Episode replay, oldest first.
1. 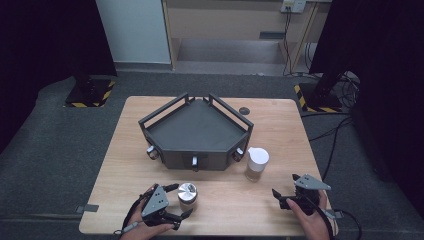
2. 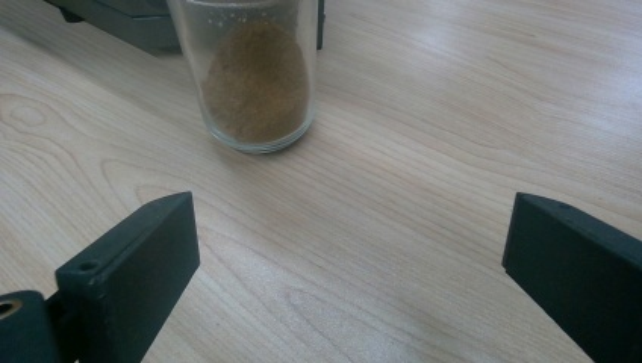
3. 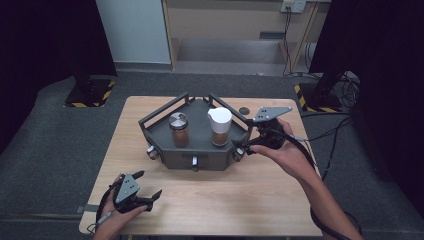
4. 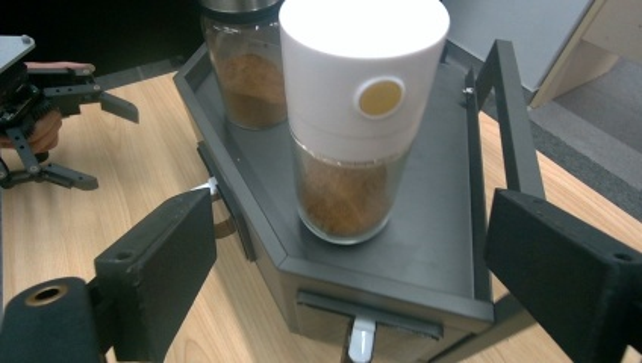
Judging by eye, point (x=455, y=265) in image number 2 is 104 mm from the camera.
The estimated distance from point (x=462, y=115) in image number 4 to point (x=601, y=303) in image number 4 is 244 mm.
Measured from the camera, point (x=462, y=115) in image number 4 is 282 mm away.
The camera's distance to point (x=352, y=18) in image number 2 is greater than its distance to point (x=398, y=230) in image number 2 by 105 mm.
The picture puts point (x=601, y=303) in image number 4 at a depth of 61 mm.
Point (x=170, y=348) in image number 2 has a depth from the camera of 87 mm.
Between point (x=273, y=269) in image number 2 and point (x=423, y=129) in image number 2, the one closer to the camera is point (x=273, y=269) in image number 2.
